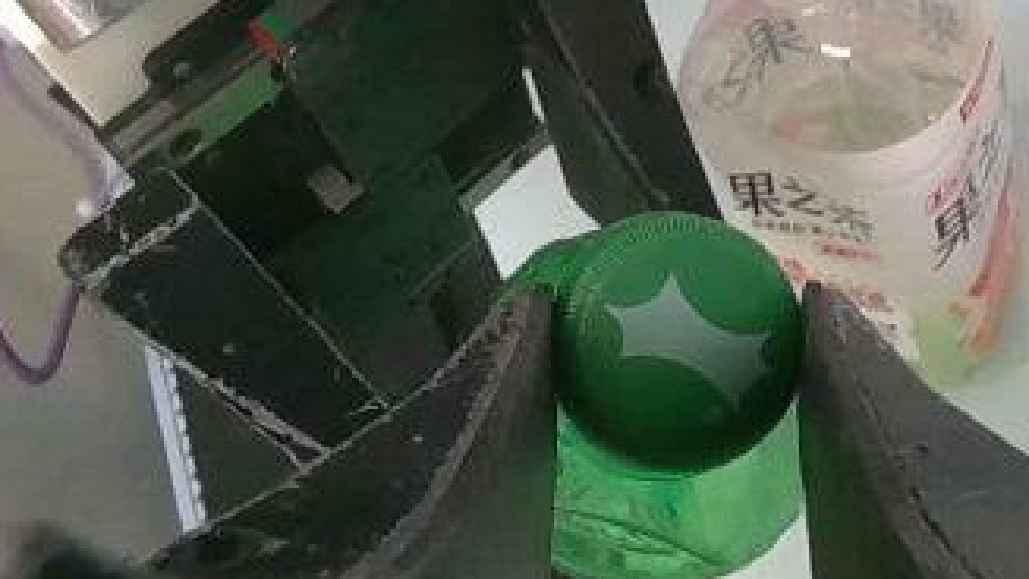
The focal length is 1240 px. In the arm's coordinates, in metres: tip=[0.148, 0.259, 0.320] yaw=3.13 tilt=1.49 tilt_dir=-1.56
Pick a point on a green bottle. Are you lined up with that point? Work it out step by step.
Green bottle: at (681, 322)
Where the gripper would land if lowered straight down: (680, 313)
Offset right in the image ≈ 0.002 m
Offset up in the image ≈ -0.006 m
Image right, in the arm's axes = (cos(yaw), sin(yaw)) = (cos(3.13), sin(3.13)) = (-1.000, 0.012)
Image up, in the arm's axes = (-sin(yaw), cos(yaw)) = (-0.012, -1.000)
Move = offset right × image right + offset up × image up = 0.002 × (-1.000, 0.012) + (-0.006) × (-0.012, -1.000) = (-0.002, 0.006) m
Goal = tip + move = (0.148, 0.259) + (-0.002, 0.006) = (0.146, 0.265) m
Length of the move = √((-0.002)² + 0.006²) = 0.006 m
Lined up (within 0.02 m)? 0.006 < 0.02, so yes
